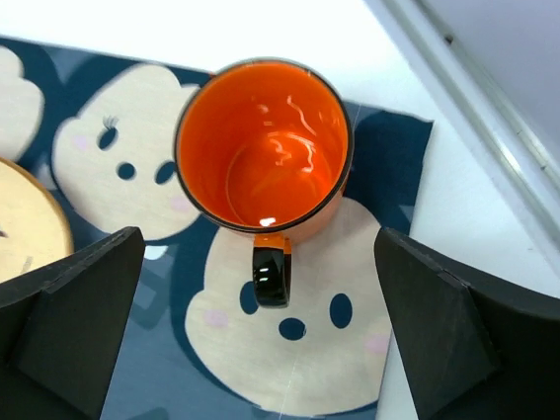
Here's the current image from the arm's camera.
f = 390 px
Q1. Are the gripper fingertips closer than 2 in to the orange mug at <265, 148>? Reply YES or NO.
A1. NO

